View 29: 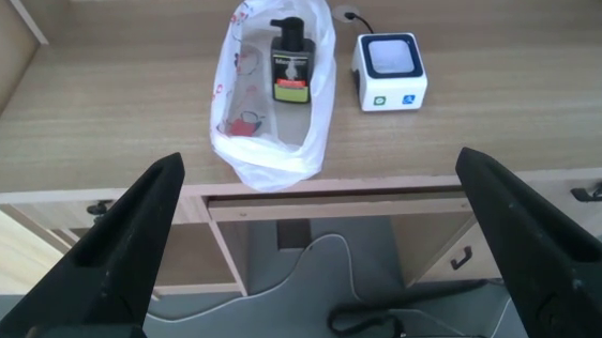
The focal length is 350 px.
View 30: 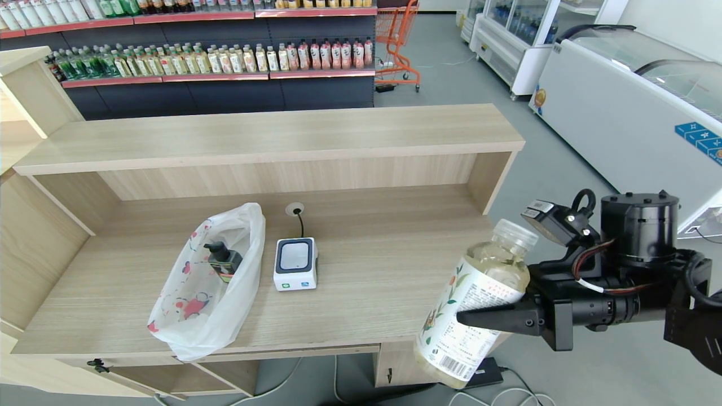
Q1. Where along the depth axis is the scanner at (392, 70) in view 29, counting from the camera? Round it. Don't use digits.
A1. Fifty-five centimetres.

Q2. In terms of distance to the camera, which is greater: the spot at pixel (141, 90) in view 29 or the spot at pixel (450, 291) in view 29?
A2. The spot at pixel (450, 291) in view 29.

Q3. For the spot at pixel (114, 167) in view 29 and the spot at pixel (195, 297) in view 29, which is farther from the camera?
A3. The spot at pixel (195, 297) in view 29.

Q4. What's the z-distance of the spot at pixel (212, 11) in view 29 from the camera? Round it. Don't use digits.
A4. Seventy-three centimetres.

